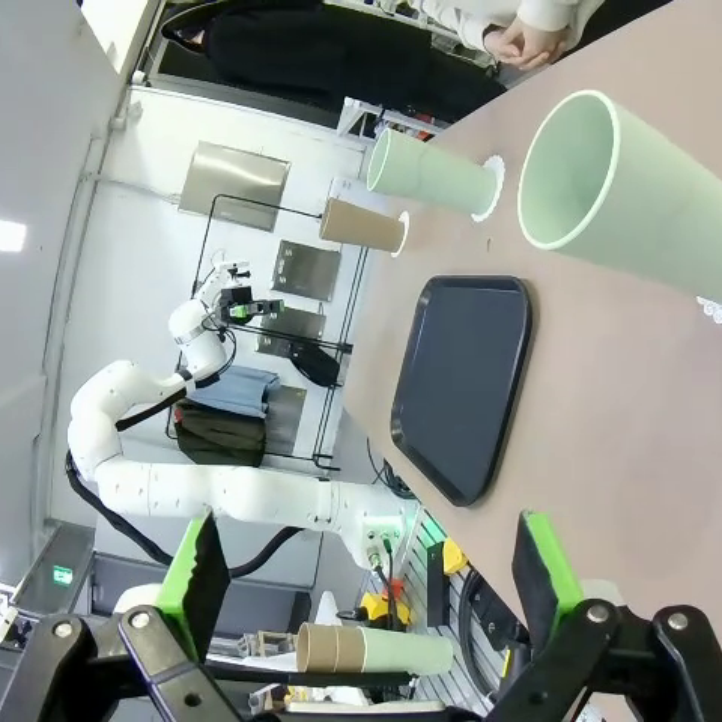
In a swap of the green cup at [412, 169] and the mint cup at [614, 196], is the green cup at [412, 169]'s trip across the image toward the left or right?
(A) left
(B) right
B

If the mint cup at [614, 196] and the green cup at [412, 169] were packed in a box in reverse order from how the photo shows them, which side would the mint cup at [614, 196] be on, left or right?
(A) left
(B) right
A

Which would a lidar pulse from the camera bounce back from later: the mint cup at [614, 196] or the green cup at [412, 169]?
(A) the mint cup
(B) the green cup
B

